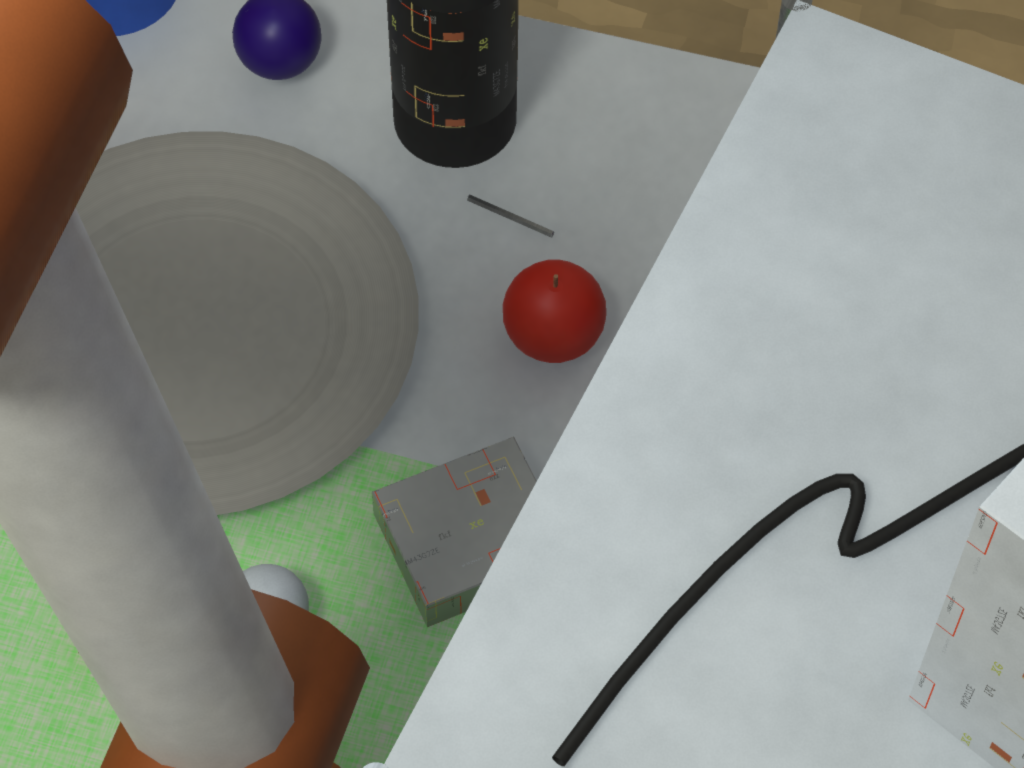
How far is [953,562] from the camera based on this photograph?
3.405 ft

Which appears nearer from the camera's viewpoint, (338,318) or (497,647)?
(497,647)

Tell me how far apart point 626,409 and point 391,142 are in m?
0.508

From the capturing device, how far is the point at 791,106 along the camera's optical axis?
3.783ft

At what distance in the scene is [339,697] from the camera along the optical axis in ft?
3.696

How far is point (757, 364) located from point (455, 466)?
0.343 metres

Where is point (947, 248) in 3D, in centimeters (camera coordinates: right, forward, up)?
(19.3, 111.5, 6.0)

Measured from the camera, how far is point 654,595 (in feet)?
3.377

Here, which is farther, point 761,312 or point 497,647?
point 761,312

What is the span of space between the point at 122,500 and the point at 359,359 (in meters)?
0.555

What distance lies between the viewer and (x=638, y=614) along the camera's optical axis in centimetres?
102.5

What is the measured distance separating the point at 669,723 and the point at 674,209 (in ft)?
1.869

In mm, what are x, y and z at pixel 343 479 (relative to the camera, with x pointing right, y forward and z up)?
(-95, 1422, -54)

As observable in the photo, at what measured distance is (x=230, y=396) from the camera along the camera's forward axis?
1444mm

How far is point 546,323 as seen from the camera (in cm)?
141.9

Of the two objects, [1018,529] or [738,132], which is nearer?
[1018,529]

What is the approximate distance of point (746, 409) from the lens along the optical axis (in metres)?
1.073
